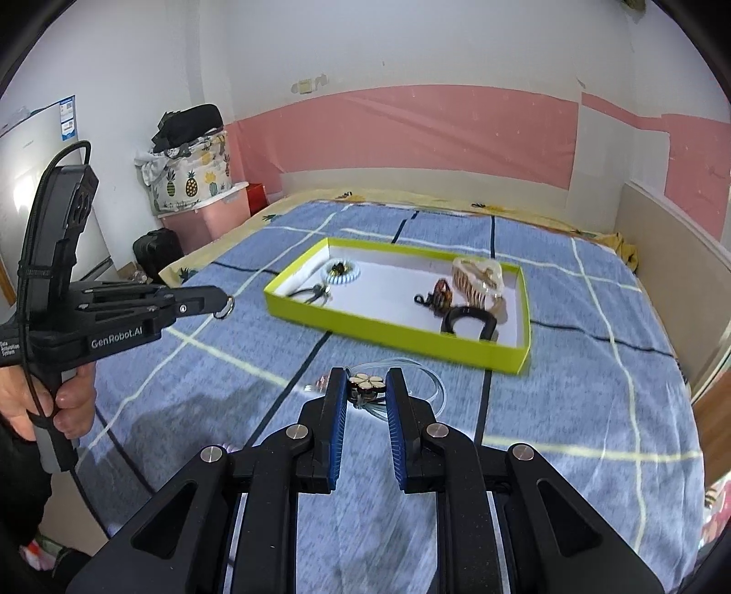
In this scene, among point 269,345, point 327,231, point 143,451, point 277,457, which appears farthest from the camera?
point 327,231

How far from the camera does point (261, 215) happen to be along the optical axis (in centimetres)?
141.9

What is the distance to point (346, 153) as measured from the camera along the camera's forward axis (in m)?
1.434

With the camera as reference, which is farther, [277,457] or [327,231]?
[327,231]

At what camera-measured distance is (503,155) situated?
1094 mm

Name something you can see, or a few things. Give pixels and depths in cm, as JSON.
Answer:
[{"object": "black bag", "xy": [158, 249], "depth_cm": 120.8}, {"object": "flower charm", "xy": [366, 383], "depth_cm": 12.1}, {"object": "pineapple-print bag", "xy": [192, 192], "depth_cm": 115.3}, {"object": "lime-green box", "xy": [393, 331], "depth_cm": 25.2}]

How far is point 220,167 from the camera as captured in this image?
49.06 inches

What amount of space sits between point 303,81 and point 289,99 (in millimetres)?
153

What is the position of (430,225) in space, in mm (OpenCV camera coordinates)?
(119, -144, 475)

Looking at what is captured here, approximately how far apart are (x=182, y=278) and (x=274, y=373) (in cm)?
103.8

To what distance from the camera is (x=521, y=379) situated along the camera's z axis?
22.1 cm

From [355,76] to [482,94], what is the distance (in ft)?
2.179

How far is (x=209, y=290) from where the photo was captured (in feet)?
0.589

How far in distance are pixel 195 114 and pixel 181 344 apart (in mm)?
1430

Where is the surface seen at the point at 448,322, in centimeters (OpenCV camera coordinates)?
(8.3, 1.5, 26.6)

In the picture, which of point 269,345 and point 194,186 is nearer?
point 269,345

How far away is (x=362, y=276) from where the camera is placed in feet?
1.216

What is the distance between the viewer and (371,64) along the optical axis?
1056 mm
